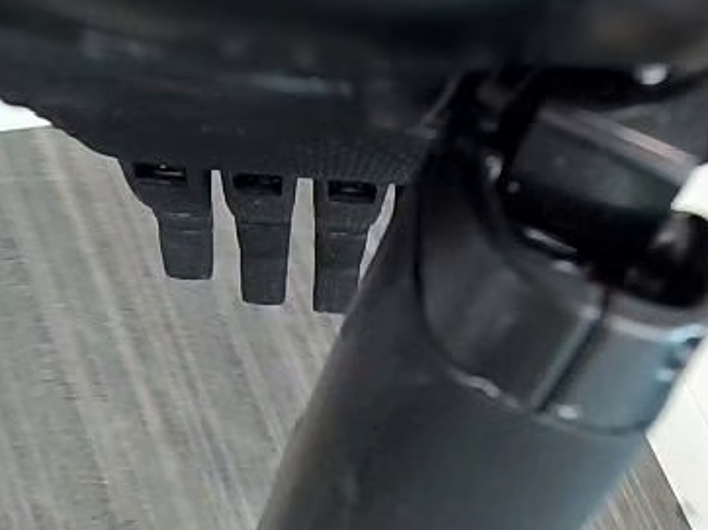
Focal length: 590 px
So how far away from us is pixel x=237, y=407 in this picture? Reply in plain English.

About 59.8 centimeters from the camera.

Using depth, how far is pixel x=431, y=266 from pixel x=237, y=407? Reply in plain English.

Best guess: 57.6 centimeters.

What's the distance to pixel x=49, y=229 from the camera position? Reply in plain English.

That's 60.0 centimeters.

Checking: how far is pixel x=568, y=163 from my camera right now? Reply in plain English.

Close to 5.4 centimeters.

Depth reading at pixel x=325, y=515? Reply in plain English.

Its depth is about 6.5 centimeters.

Depth reading at pixel x=55, y=190? Reply in plain English.

Estimated at 61.9 centimeters.

Please determine how far apart pixel x=55, y=190 and pixel x=231, y=525 are. Reply in plain English.

That's roughly 38.3 centimeters.

